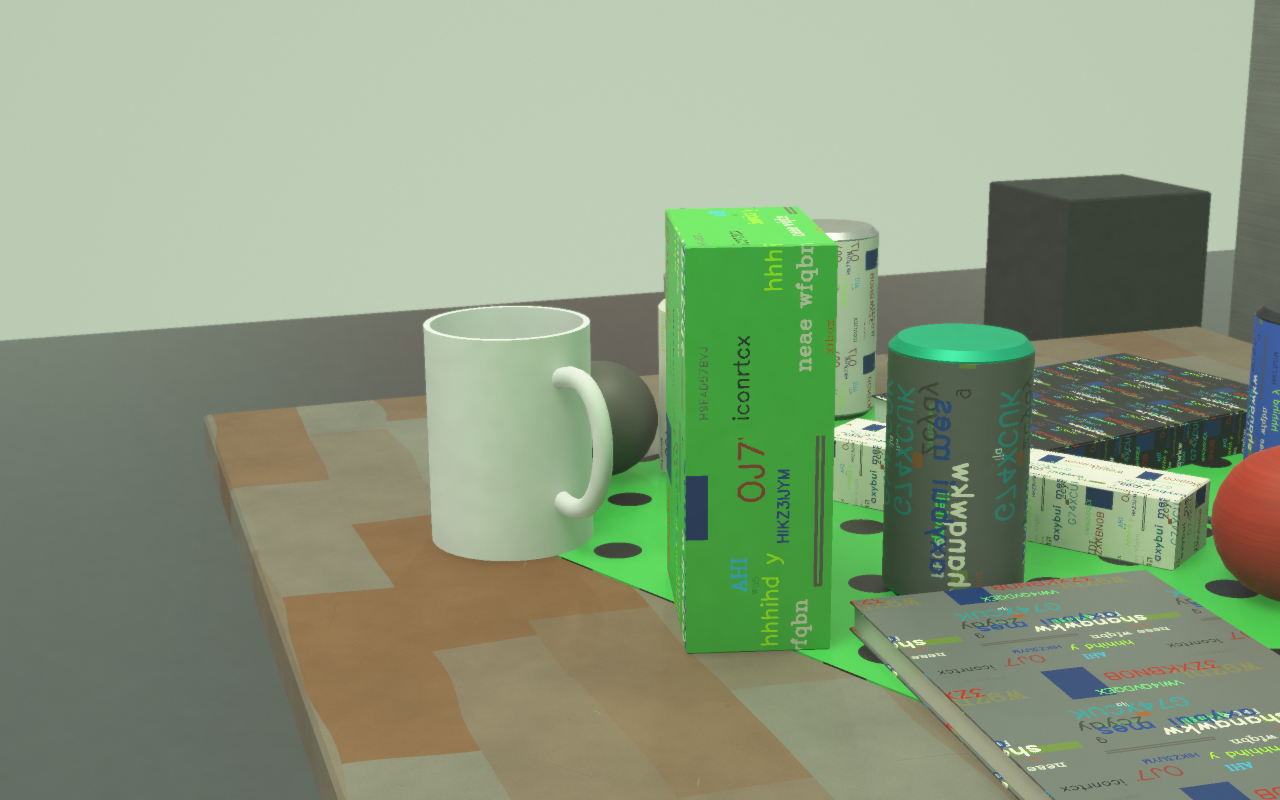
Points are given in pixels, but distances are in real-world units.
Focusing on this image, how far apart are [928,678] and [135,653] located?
2.29 m

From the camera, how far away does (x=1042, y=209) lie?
3.45m

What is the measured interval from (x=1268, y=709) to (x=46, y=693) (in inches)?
90.24

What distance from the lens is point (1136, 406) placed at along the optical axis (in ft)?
3.39

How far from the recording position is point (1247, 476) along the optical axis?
0.78m

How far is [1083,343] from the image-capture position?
1.32 metres

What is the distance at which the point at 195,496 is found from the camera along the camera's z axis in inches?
140.04

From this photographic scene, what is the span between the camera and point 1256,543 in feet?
2.52

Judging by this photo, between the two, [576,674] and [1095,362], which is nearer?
[576,674]

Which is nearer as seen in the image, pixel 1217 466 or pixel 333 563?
pixel 333 563

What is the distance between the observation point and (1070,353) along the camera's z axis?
1.29 m

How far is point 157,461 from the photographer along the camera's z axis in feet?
12.49

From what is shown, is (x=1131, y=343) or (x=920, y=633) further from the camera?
(x=1131, y=343)

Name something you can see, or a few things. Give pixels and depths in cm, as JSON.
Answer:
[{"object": "mug", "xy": [514, 432], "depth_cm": 84.1}]

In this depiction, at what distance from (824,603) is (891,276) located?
17.134 ft

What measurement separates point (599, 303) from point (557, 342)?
4642 mm

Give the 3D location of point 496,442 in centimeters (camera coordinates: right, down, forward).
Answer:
(-7.0, 2.1, 84.2)

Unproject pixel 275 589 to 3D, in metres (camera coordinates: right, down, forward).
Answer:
(-0.175, 0.091, 0.825)
